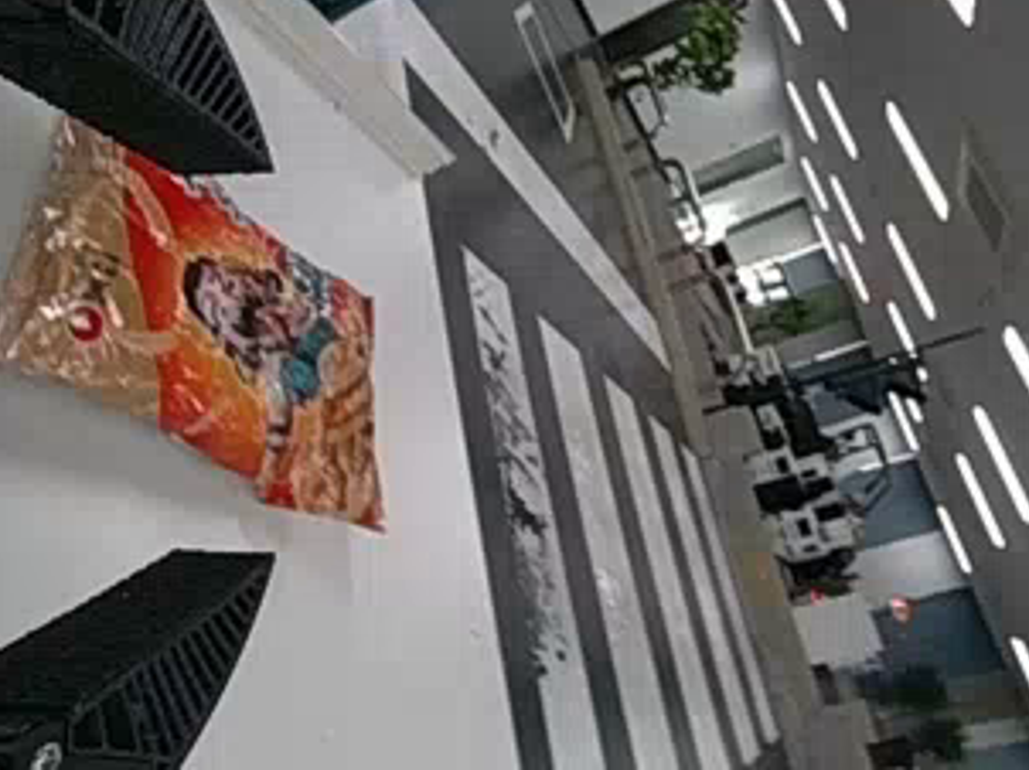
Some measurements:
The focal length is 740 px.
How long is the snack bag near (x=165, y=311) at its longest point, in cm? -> 18.7 centimetres
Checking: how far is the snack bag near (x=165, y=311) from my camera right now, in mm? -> 313 millimetres
